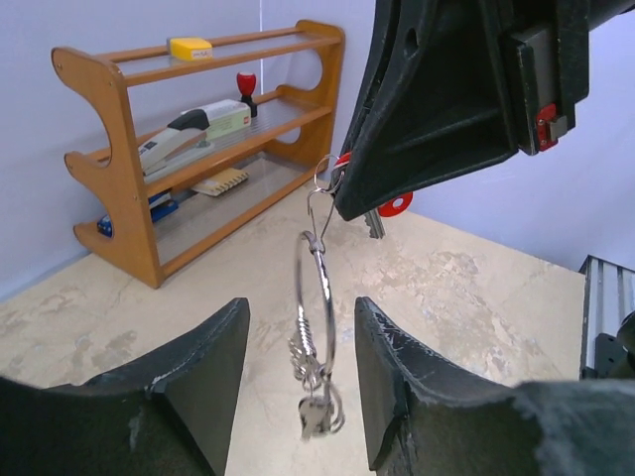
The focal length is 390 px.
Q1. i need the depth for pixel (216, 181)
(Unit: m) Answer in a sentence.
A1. Measured from the camera, pixel (216, 181) is 0.797 meters away.

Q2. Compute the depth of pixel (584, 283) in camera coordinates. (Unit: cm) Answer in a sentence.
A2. The distance from the camera to pixel (584, 283) is 64.4 centimeters.

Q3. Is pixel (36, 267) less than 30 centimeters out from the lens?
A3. nope

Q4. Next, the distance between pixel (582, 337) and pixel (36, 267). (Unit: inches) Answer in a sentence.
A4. The distance of pixel (582, 337) from pixel (36, 267) is about 32.3 inches.

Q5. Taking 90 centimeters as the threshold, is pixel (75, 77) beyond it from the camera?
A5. nope

